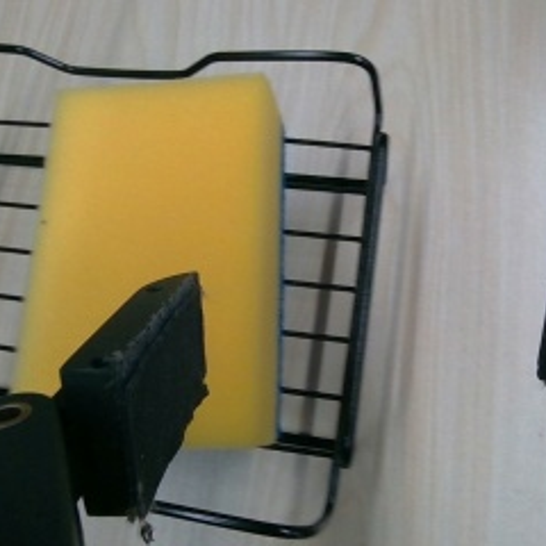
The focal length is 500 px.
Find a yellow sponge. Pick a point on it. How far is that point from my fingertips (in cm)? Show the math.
Where the fingertips would meet: at (372, 306), depth ≈ 11.4 cm
Yellow sponge: at (164, 199), depth ≈ 14.6 cm
Forward = object depth - fingertip depth = 14.6 - 11.4 = 3.2 cm
Right of the fingertips ≈ -5.9 cm
Down from the fingertips ≈ -2.9 cm
Total distance = √(forward² + right² + down²) = √(3.2² + (-5.9)² + (-2.9)²) = 7.3 cm
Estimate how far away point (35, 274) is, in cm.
14.5
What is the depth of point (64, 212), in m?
0.15
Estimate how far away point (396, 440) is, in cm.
18.2
